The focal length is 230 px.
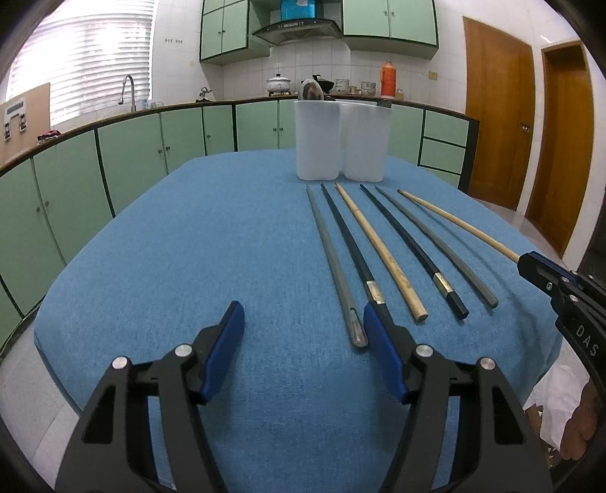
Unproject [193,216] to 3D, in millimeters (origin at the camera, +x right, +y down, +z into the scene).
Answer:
(-122, -35, 234)

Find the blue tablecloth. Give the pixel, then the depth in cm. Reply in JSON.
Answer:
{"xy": [189, 266], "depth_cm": 16.2}

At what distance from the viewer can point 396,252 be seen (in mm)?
178

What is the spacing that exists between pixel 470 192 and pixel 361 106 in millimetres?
2393

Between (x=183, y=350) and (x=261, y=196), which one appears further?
(x=261, y=196)

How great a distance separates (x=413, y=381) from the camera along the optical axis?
0.057 meters

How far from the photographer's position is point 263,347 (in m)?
0.109

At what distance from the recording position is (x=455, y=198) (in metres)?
0.311

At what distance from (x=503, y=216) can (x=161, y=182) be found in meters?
2.512

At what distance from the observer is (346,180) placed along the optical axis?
13.47 inches

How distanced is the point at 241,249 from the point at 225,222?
0.185 feet

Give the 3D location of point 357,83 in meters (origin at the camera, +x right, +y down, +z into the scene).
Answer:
(0.510, -1.609, 1.802)

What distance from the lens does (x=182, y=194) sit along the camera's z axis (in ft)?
0.986

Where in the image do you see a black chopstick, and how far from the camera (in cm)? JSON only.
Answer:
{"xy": [352, 247], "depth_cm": 17.8}

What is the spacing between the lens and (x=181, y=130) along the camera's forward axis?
4.425 feet

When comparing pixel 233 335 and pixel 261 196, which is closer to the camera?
pixel 233 335

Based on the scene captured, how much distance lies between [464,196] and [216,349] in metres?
0.418

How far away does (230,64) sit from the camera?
2022 millimetres
